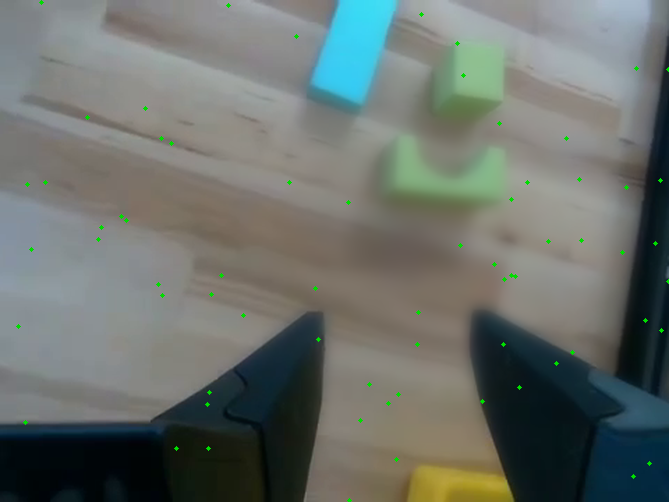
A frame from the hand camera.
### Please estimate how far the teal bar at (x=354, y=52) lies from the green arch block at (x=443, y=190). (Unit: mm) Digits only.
88

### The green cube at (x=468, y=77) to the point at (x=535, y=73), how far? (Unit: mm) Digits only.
75

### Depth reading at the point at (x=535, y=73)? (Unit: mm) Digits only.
279

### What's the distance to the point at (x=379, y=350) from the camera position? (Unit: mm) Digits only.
249

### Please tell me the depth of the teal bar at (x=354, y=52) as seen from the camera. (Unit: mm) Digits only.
240

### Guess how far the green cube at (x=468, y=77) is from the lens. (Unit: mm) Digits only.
235

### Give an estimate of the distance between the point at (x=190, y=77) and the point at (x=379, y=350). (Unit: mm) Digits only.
178

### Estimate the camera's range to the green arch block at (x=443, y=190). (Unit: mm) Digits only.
230

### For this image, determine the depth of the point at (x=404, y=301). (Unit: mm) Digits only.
253

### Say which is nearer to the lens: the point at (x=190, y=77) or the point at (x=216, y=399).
point at (x=216, y=399)

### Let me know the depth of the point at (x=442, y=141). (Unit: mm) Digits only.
264

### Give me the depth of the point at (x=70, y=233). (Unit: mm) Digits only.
227

